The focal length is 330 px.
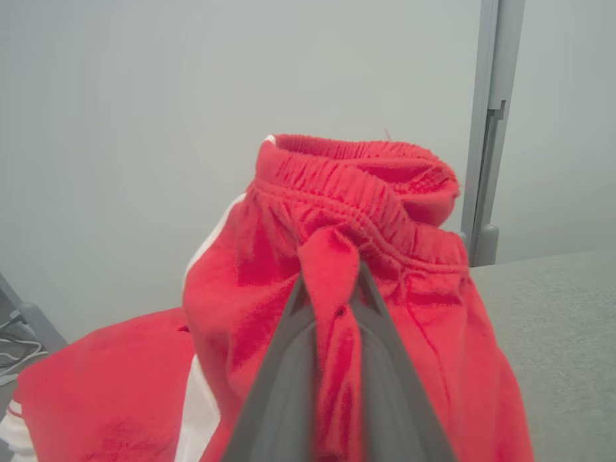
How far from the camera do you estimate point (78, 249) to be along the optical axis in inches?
26.37

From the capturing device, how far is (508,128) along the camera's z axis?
1.866ft

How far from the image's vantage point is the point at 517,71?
51.7cm

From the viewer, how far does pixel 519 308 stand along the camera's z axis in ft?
1.045

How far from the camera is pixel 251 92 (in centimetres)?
52.9

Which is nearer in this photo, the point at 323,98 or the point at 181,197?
the point at 323,98

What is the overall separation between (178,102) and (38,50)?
0.204 metres

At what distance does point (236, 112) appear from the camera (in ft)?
1.787

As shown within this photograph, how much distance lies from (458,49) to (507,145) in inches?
8.23

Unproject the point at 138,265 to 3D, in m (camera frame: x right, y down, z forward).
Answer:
(-0.338, 0.069, 0.693)

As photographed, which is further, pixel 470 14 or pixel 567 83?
pixel 567 83

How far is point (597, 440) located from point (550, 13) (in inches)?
23.27

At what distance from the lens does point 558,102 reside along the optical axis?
1.776ft

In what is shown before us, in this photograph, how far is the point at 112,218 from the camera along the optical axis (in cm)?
63.6

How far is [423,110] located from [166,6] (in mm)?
422

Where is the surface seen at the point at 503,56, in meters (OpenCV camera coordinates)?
(0.324, -0.292, 0.506)

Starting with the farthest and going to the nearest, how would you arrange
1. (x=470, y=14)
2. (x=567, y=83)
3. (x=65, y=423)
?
(x=567, y=83) > (x=470, y=14) > (x=65, y=423)
